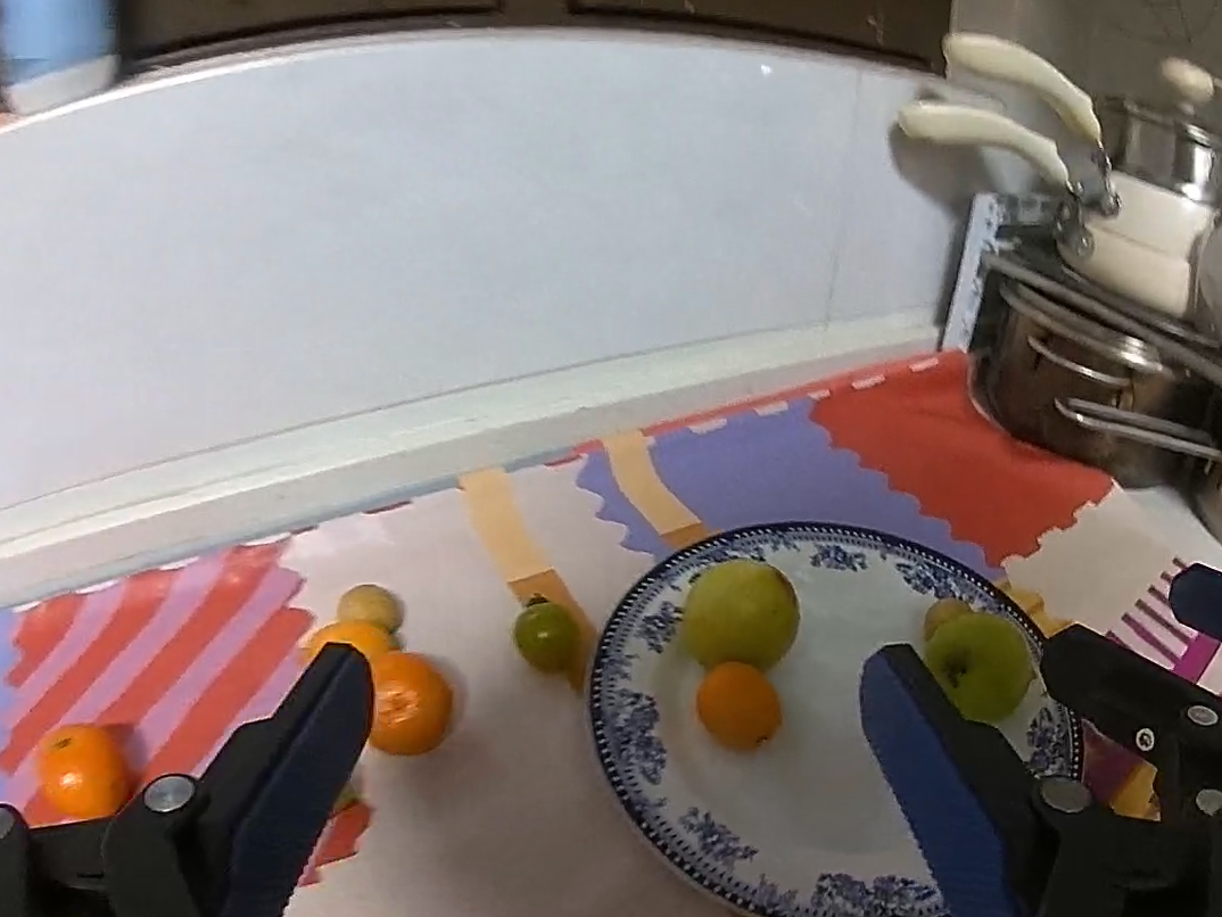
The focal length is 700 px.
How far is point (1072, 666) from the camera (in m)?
0.13
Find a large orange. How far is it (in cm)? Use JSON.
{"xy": [84, 771], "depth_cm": 18.9}
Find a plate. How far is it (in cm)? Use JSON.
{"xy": [792, 833], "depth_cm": 22.1}
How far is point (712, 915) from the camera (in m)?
0.20
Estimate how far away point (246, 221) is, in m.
0.27
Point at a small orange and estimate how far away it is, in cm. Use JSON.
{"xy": [735, 704], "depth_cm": 24.9}
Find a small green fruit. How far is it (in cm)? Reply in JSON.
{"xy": [981, 663], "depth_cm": 24.4}
